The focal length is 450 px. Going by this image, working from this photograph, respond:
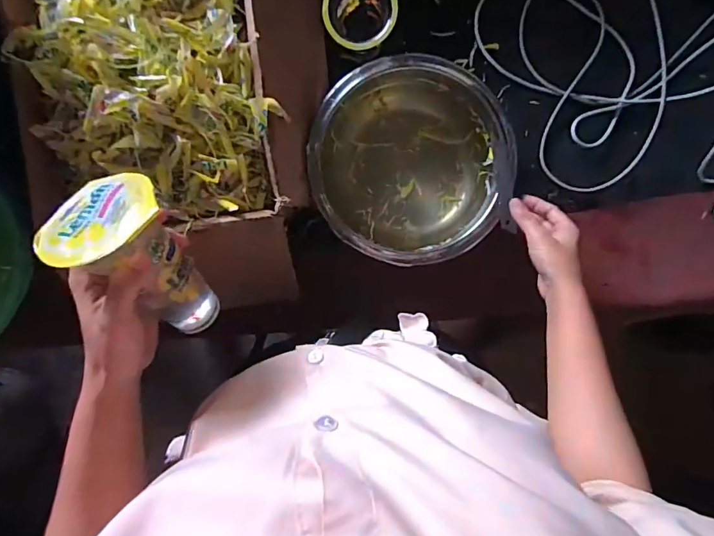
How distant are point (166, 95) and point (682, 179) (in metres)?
0.604

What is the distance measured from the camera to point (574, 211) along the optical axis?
1.861 feet

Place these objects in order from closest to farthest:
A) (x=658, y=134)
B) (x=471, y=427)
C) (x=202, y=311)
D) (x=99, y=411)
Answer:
1. (x=471, y=427)
2. (x=99, y=411)
3. (x=202, y=311)
4. (x=658, y=134)

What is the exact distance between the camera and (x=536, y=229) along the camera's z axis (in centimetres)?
45.2

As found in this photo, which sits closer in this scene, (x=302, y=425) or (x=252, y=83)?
(x=302, y=425)

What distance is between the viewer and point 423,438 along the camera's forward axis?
0.762 ft

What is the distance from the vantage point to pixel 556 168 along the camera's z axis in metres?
0.560

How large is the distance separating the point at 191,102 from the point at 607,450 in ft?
1.575

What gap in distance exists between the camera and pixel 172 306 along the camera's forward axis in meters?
0.327

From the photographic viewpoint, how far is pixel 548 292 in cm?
43.9

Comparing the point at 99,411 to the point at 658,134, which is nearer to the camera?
the point at 99,411

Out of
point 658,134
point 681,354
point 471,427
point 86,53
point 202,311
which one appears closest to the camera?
point 471,427

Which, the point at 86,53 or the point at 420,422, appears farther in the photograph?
the point at 86,53

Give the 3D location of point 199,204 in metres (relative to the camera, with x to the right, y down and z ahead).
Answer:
(-0.157, -0.063, 0.442)

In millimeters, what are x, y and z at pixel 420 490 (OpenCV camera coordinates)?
(29, 103, 206)

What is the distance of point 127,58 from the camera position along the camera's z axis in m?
0.419

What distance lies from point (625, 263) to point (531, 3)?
34.5 cm

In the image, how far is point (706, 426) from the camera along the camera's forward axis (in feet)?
3.027

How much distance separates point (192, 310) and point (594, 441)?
0.351m

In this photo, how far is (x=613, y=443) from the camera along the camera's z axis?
1.219ft

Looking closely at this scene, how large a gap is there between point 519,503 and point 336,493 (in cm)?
8.1

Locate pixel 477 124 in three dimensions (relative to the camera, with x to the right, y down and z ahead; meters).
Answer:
(0.140, -0.167, 0.518)
